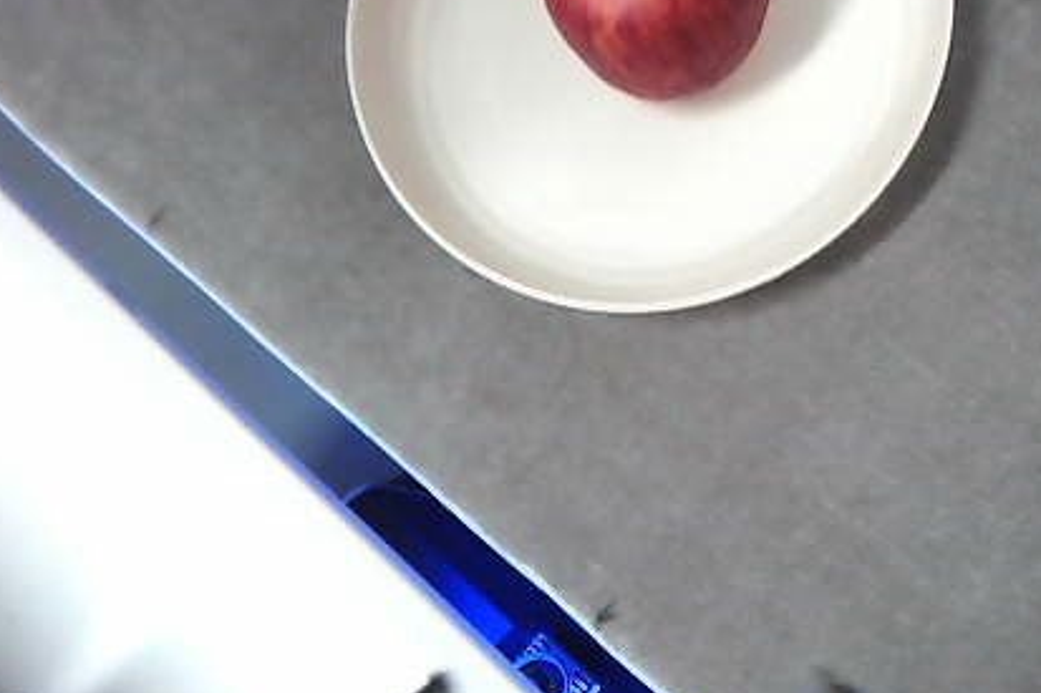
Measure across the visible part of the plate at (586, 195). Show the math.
Actual span: about 19.3 cm
Edges: (354, 95), (933, 95)
Span in pixels = 933 - 354 = 579 px
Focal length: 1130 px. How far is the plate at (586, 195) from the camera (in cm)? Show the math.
Distance = focal length * actual span / span in pixels = 1130 * 19.3 / 579 = 37.7 cm
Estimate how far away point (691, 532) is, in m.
0.372
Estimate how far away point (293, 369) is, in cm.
39.9
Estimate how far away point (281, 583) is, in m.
0.386
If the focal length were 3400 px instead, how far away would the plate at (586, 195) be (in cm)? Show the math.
Distance = focal length * actual span / span in pixels = 3400 * 19.3 / 579 = 113.3 cm
